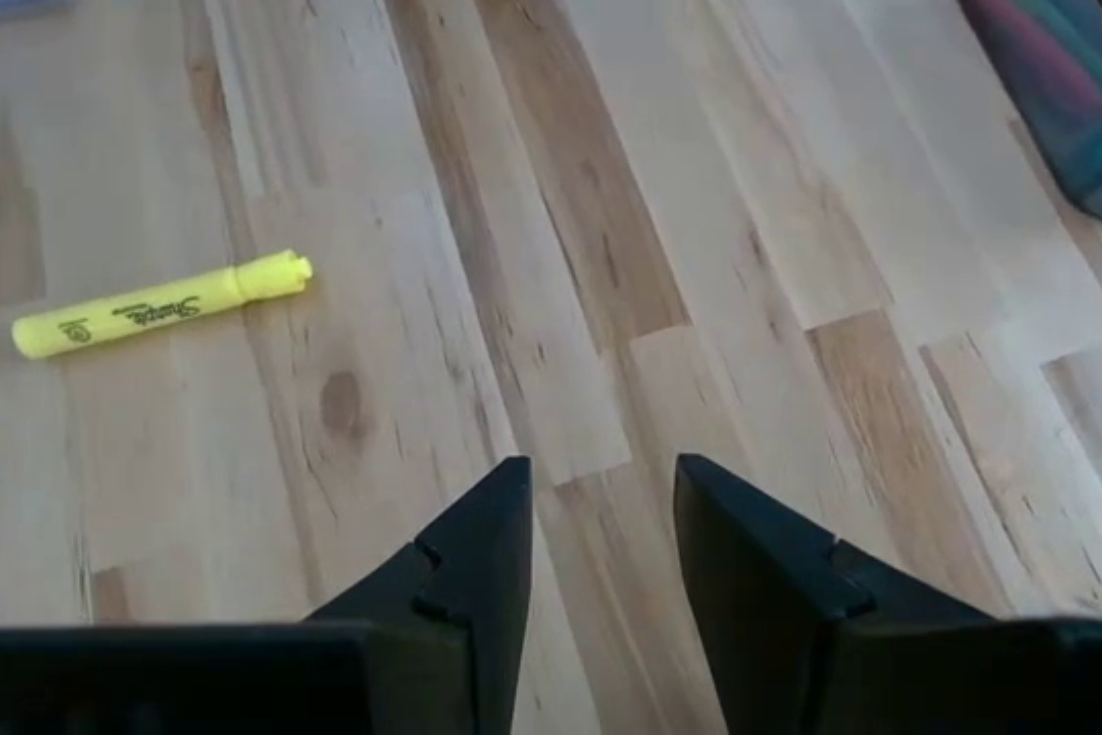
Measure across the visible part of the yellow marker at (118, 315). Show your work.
Actual size ≈ 12.5 cm
Endpoints: (14, 342), (311, 267)
Size in the image = sqrt((311 - 14)^2 + (342 - 267)^2) = 306 px
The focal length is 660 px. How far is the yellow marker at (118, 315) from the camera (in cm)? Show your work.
Depth = focal length * actual size / size in the image = 660 * 12.5 / 306 = 27.0 cm
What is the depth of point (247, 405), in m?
0.278
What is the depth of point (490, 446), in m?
0.272
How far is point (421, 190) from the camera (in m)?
0.306
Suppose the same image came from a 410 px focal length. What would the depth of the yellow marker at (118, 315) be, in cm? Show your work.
Depth = focal length * actual size / size in the image = 410 * 12.5 / 306 = 16.7 cm
